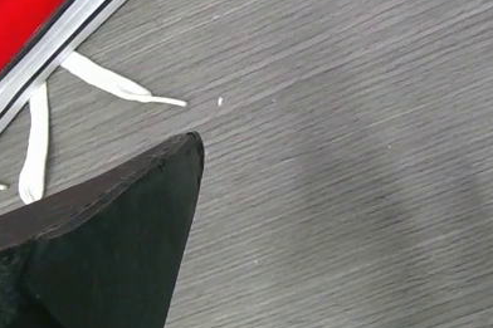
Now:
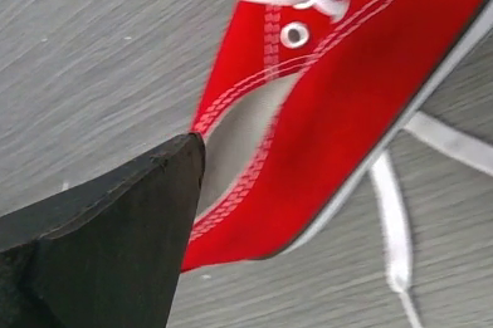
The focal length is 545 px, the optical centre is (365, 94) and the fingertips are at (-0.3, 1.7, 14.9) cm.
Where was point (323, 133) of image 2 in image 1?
out of view
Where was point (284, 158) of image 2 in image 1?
out of view
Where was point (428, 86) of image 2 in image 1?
[65, 19]
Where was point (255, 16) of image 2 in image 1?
out of view
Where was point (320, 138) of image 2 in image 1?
out of view
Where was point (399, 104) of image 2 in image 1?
[38, 24]
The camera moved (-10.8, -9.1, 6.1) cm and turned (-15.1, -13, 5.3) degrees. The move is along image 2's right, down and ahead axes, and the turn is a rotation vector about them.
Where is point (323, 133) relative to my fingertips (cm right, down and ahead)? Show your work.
Match in image 1: out of view, so can't triangulate
Depth: about 19.2 cm
Right of the camera = (x - centre x) * depth / focal length = (323 - 365) * 19.2 / 545 = -1.5 cm
Down from the camera = (y - centre y) * depth / focal length = (133 - 94) * 19.2 / 545 = 1.4 cm
From the fingertips = (right, down, depth) - fingertips = (-1.5, 1.4, 19.2) - (-0.3, 1.7, 14.9) = (-1.2, -0.3, 4.3) cm
Would the fingertips close on that exact spot? no
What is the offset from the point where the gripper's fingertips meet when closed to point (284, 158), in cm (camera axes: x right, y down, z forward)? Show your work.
Match in image 1: out of view, so can't triangulate
Depth: about 19.2 cm
Right of the camera = (x - centre x) * depth / focal length = (284 - 365) * 19.2 / 545 = -2.9 cm
Down from the camera = (y - centre y) * depth / focal length = (158 - 94) * 19.2 / 545 = 2.3 cm
From the fingertips = (right, down, depth) - fingertips = (-2.9, 2.3, 19.2) - (-0.3, 1.7, 14.9) = (-2.6, 0.6, 4.3) cm
Would the fingertips close on that exact spot? no
